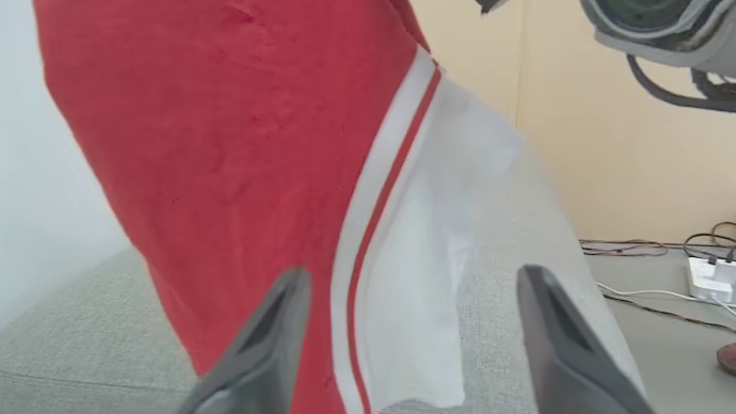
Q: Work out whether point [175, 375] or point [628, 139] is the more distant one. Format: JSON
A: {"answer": "point [628, 139]"}
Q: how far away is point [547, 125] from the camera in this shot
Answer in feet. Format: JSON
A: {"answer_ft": 4.2}
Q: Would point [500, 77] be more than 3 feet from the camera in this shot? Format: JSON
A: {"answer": true}
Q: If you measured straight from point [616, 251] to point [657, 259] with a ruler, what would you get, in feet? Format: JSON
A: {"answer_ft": 0.3}
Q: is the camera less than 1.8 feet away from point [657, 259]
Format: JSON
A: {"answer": false}
